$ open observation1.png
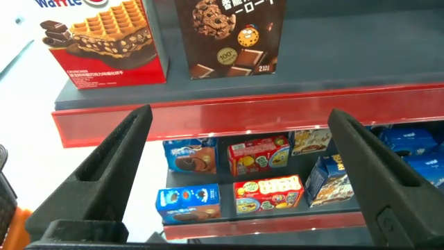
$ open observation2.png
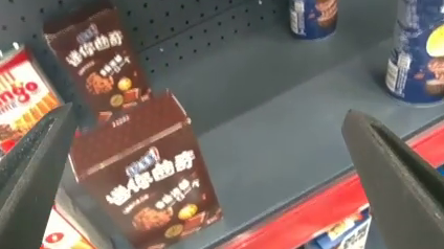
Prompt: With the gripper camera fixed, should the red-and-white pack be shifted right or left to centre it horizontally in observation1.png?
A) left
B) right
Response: B

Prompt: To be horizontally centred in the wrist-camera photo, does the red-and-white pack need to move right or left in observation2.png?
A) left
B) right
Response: B

